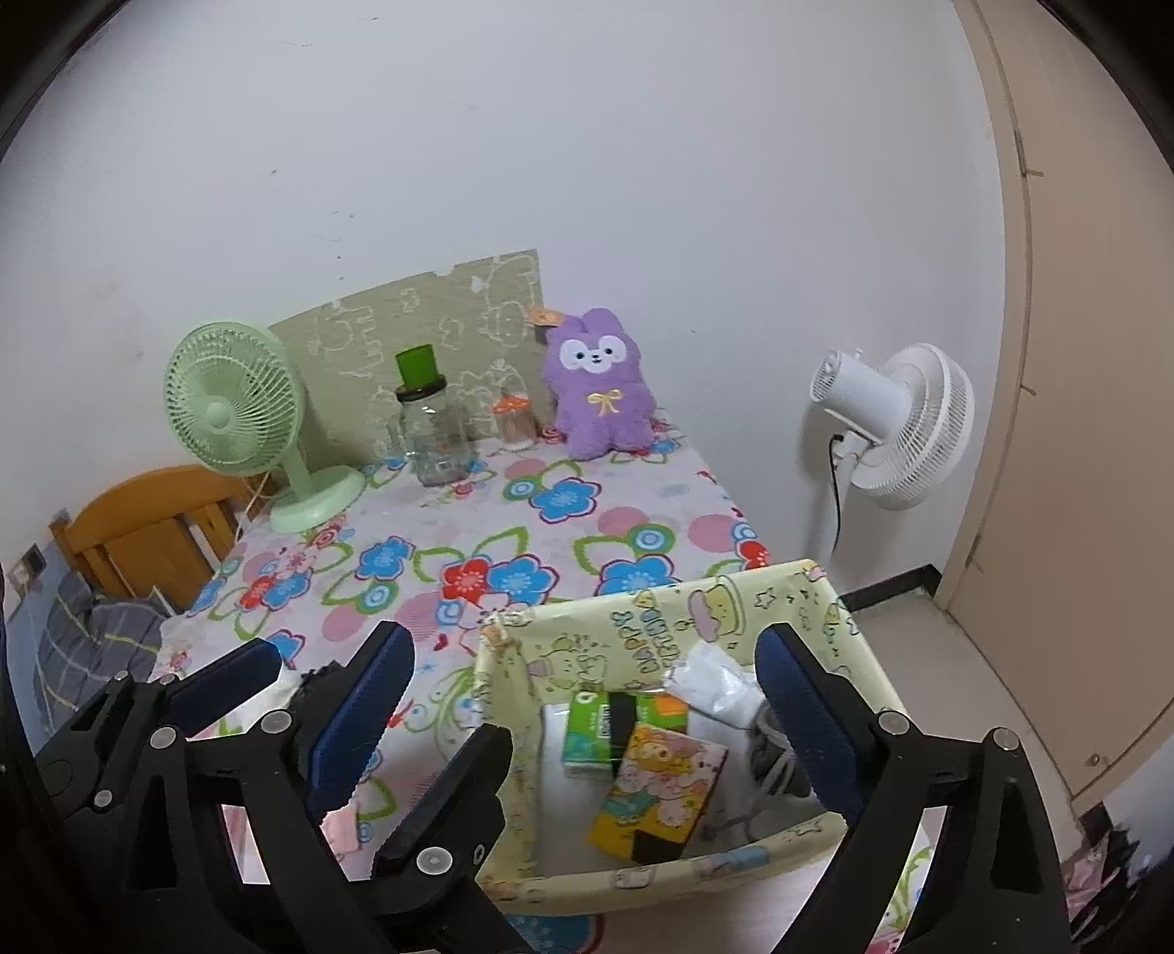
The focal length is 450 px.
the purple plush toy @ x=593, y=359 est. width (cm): 12.2
